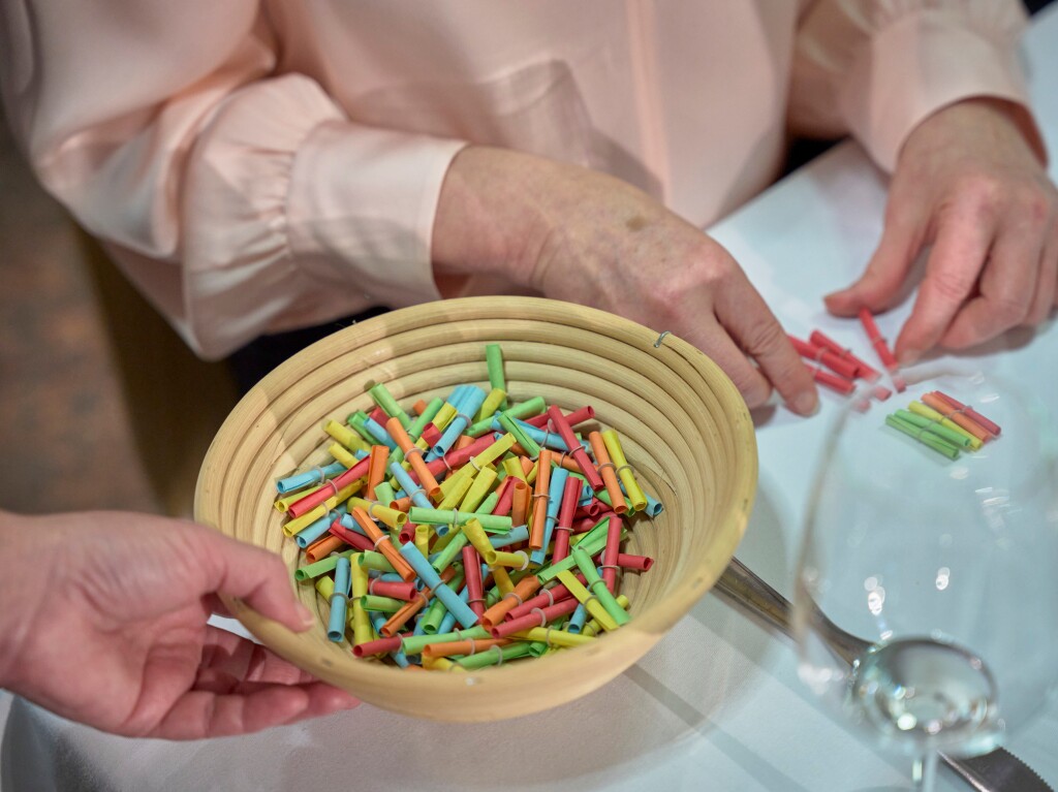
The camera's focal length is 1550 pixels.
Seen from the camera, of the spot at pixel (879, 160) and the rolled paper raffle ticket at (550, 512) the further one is the spot at pixel (879, 160).
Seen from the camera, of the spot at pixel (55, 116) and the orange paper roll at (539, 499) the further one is the spot at pixel (55, 116).
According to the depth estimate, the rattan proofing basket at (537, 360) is 655 mm from the camera.
